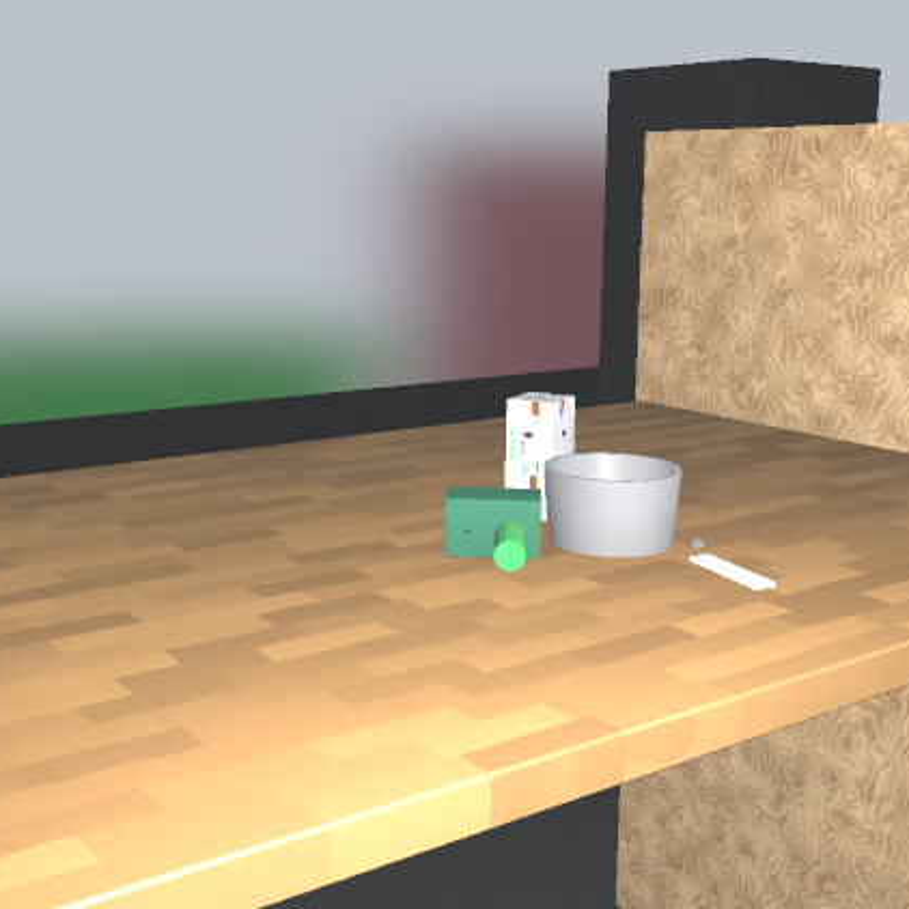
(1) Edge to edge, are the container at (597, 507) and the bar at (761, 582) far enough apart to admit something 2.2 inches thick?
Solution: no
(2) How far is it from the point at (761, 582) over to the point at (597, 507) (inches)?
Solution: 5.2
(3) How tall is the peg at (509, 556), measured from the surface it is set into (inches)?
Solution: 2.1
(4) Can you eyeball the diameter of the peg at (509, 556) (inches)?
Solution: 0.9
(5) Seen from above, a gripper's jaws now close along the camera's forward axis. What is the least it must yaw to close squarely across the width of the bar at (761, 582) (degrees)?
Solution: 64
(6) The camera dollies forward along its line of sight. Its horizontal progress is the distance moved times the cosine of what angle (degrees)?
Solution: 12
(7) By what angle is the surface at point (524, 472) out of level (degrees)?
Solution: 90
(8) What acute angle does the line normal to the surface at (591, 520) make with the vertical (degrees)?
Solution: 85
